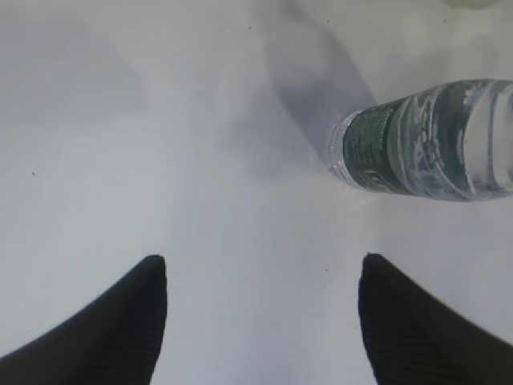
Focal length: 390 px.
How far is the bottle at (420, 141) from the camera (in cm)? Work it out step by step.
Physical span ≈ 5.1 cm
Edges: (420, 92), (420, 196)
Span in pixels = 196 − 92 = 104 px
Distance from the camera = focal length × physical span ÷ span in pixels = 390 × 5.1 ÷ 104 = 19.1 cm
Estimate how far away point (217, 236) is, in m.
0.263
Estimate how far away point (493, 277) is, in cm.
31.2
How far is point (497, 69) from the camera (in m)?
0.307
